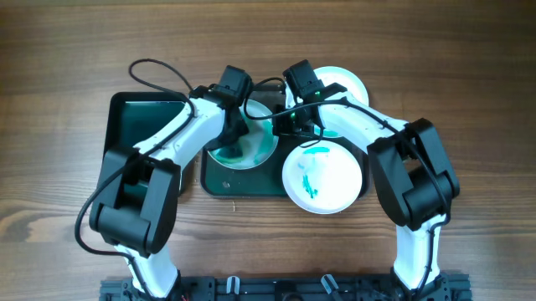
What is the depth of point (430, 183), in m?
0.513
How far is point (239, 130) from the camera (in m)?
0.826
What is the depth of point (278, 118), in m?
0.843
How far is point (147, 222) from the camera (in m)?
0.475
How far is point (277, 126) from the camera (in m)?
0.837
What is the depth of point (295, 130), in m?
0.837
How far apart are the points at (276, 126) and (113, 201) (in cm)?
43.4
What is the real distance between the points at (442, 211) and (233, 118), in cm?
36.3
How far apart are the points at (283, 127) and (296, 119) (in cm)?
4.5
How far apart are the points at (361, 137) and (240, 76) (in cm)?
26.6
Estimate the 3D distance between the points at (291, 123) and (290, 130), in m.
0.023
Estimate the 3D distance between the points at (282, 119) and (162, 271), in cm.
40.3
